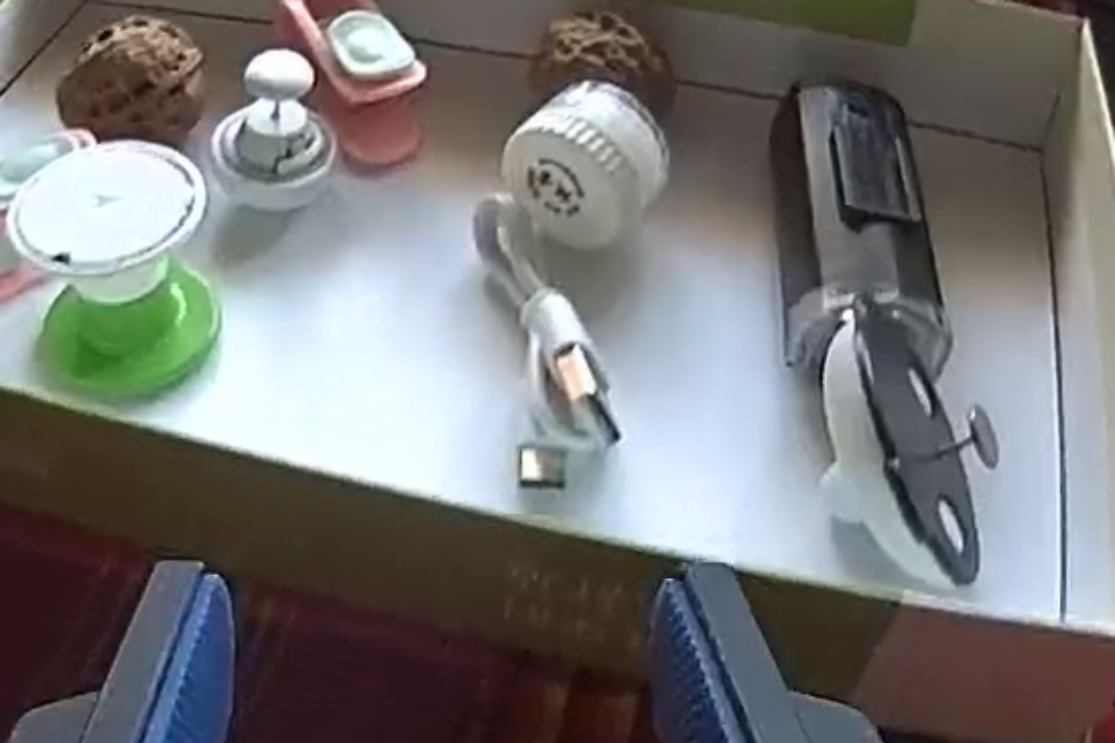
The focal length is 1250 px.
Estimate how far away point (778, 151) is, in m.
0.240
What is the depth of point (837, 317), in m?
0.197
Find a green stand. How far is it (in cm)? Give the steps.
Location: (139, 346)
Edge pixels: (43, 359), (220, 315)
Apparent span = sqrt((220 - 43)^2 + (359 - 315)^2) = 182 px
Actual span: about 3.3 cm
Depth = focal length * actual span / apparent span = 1250 * 3.3 / 182 = 22.7 cm
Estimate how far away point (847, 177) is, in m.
0.213
